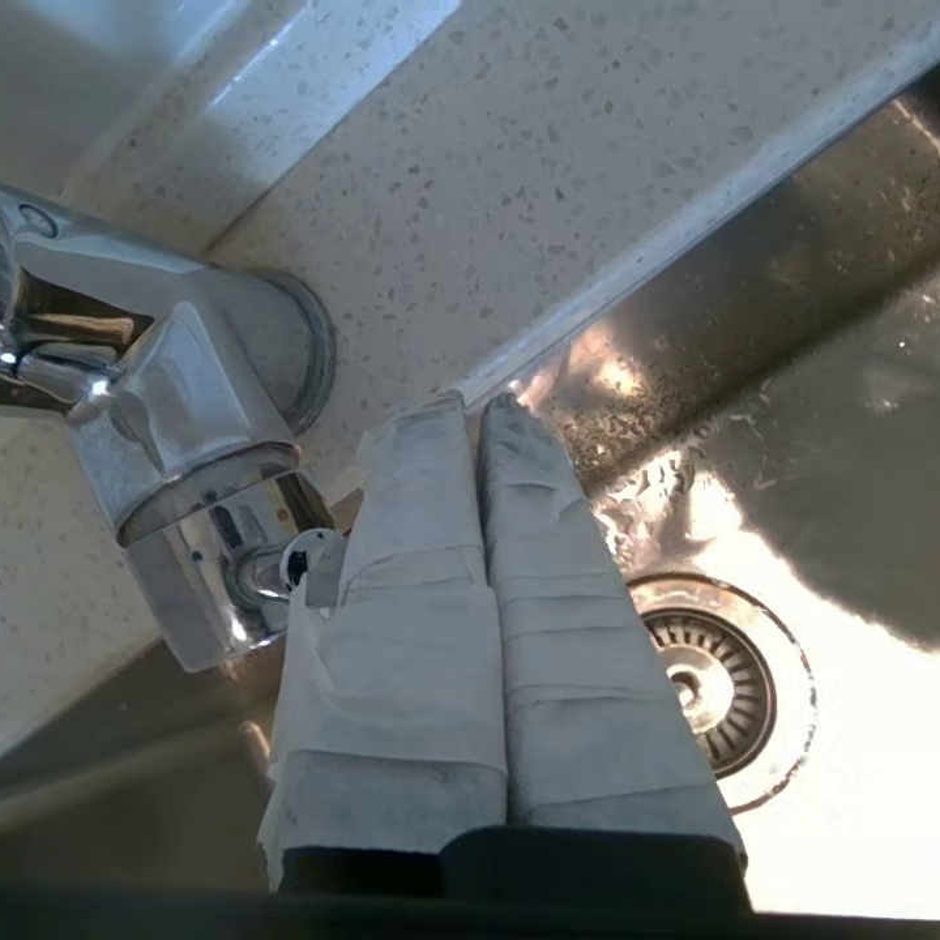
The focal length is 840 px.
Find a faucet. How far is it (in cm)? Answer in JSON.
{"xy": [153, 380], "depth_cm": 18.6}
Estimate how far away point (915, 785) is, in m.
0.366
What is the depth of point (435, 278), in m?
0.239
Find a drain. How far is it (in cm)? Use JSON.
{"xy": [727, 650], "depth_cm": 40.4}
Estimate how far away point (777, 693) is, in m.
0.393
